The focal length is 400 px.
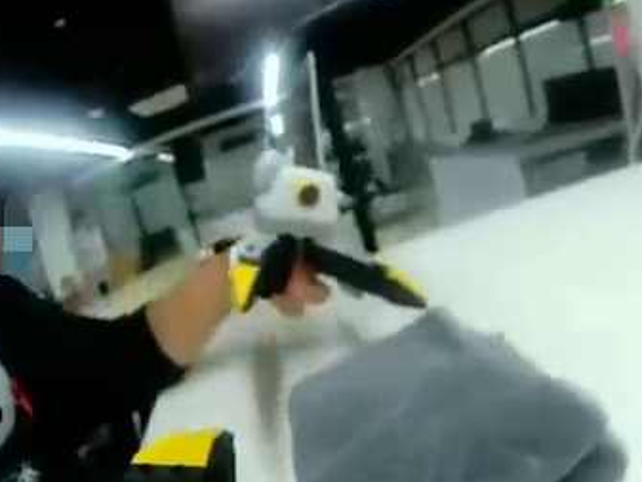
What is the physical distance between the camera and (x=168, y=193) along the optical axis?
4693 mm

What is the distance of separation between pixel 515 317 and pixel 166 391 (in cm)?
44.8

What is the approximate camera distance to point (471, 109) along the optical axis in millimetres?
4999

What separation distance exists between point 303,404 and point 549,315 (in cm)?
25.6

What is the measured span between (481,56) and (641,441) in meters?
5.269

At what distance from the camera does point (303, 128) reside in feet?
2.372

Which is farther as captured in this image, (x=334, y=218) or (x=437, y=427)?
(x=334, y=218)

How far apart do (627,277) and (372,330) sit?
0.303m

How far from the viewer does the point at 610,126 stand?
212.2 cm

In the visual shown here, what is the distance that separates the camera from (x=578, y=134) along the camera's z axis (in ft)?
6.906

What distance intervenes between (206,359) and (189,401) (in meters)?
0.106

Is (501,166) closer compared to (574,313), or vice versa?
(574,313)

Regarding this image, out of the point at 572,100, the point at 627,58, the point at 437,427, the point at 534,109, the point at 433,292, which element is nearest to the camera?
the point at 437,427

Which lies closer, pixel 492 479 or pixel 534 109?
pixel 492 479

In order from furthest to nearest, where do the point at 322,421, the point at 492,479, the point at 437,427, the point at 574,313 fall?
the point at 574,313, the point at 322,421, the point at 437,427, the point at 492,479

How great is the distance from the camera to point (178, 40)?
915 millimetres

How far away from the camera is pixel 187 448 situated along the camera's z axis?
0.337 feet

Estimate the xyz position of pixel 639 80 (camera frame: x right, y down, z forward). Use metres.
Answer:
(2.065, -1.174, 1.977)

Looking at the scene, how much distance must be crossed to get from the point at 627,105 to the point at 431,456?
9.825 ft

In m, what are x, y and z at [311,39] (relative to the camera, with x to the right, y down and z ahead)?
(-0.039, -0.357, 0.667)

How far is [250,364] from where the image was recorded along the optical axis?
0.488 meters

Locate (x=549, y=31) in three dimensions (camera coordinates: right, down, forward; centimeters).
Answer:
(218.8, -226.6, 331.8)

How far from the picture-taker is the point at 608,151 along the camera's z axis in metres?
2.159
